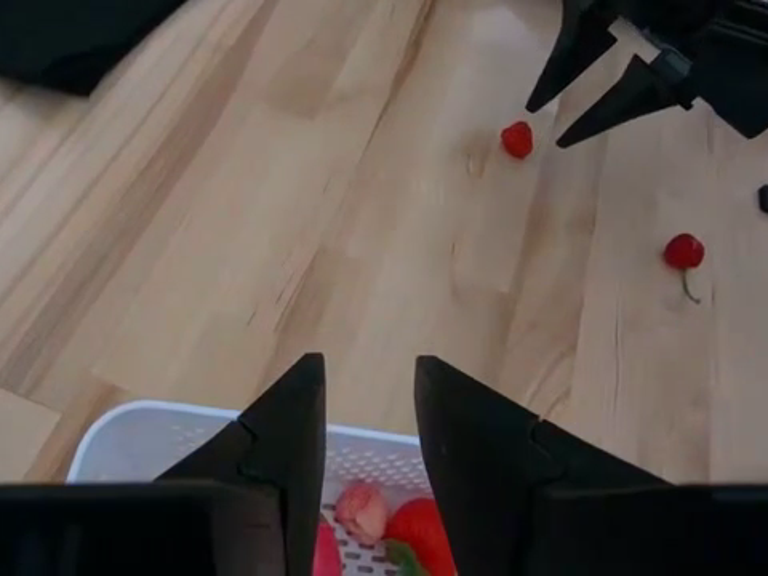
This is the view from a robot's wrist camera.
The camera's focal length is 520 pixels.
Input: Robot self-check: advance 51 cm in gripper direction; still short of the black cloth at (48, 42)?
Output: No.
Input: How far forward of the tool tip is the cherry at (684, 248), along the tool axis in cm?
Output: 27.0
Input: how far is the strawberry at (413, 525) in front of gripper along the direction its pointing
Give it in cm.
Output: 10.2
Input: The gripper needs to line up with the strawberry at (413, 525); what side-to-side move does that take in cm?
Output: right: 3.3
Input: Report the horizontal and vertical correction that brings the gripper in line with the black cloth at (48, 42). Give it in cm.
Output: left: 21.9 / up: 10.1
Input: how much do we shift the wrist sideways to center the fingers on the cherry at (684, 248)
Give it in cm.
Output: right: 25.4
Input: How much should the hand move up or down, in its own frame, to line up with the strawberry at (413, 525) in cm?
Output: down: 13.7
